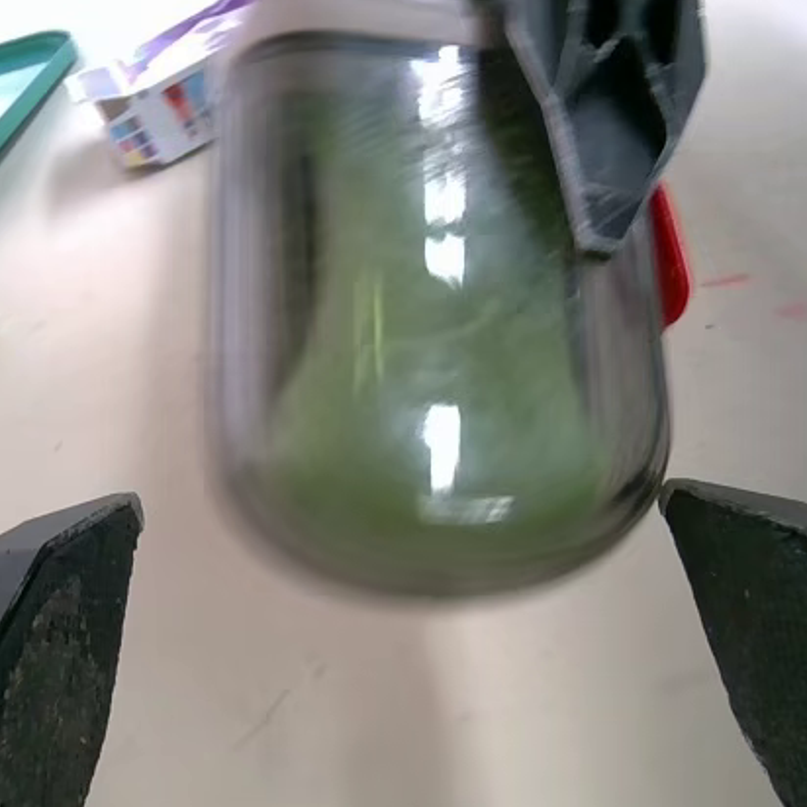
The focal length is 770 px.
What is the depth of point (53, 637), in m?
0.072
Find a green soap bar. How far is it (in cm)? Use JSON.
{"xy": [435, 443], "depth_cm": 9.0}
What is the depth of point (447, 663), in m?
0.157
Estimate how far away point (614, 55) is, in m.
0.096
